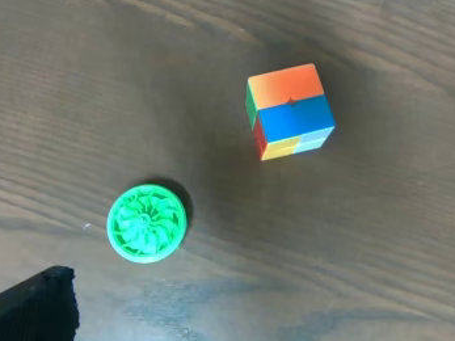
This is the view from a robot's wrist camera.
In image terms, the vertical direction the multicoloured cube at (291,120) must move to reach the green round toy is down.
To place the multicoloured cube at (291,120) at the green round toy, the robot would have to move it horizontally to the left in the image.
